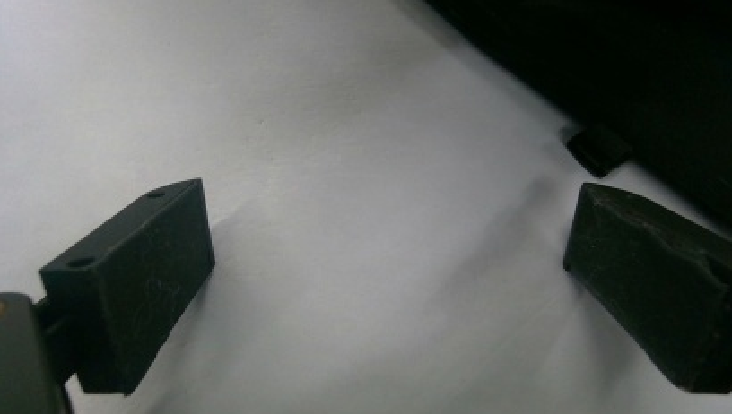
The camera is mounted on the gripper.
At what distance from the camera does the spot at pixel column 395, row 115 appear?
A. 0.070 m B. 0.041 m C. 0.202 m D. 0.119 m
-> D
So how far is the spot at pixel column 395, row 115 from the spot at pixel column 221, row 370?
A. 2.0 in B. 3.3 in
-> B
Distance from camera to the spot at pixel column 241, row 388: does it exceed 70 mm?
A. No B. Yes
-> B
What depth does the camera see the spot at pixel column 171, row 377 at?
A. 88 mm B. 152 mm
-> A
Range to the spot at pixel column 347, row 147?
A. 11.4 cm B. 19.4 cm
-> A
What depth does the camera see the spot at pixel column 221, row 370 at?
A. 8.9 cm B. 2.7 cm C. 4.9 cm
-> A
